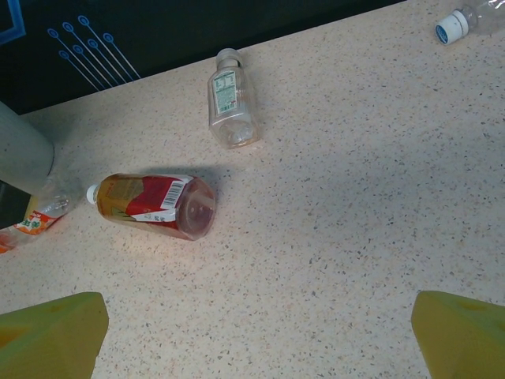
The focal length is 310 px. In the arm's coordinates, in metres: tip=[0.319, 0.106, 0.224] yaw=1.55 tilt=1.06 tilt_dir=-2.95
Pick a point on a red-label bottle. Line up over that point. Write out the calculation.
Red-label bottle: pixel (154, 204)
Going straight down, the gripper lands at: (344, 359)
Gap right in the picture ≈ -0.171 m
Gap up in the picture ≈ 0.149 m
Picture right, in the arm's axes = (cos(yaw), sin(yaw)) = (cos(1.55), sin(1.55)) = (0.021, 1.000)
Picture up, in the arm's axes = (-sin(yaw), cos(yaw)) = (-1.000, 0.021)
Move = gap right * picture right + gap up * picture up = -0.171 * (0.021, 1.000) + 0.149 * (-1.000, 0.021) = (-0.153, -0.168) m
Goal = tip + move = (0.319, 0.106) + (-0.153, -0.168) = (0.166, -0.062) m
Distance to move = sqrt((-0.153)^2 + (-0.168)^2) = 0.227 m
Lined up to begin with (within 0.02 m)? 0.227 >= 0.02, so no
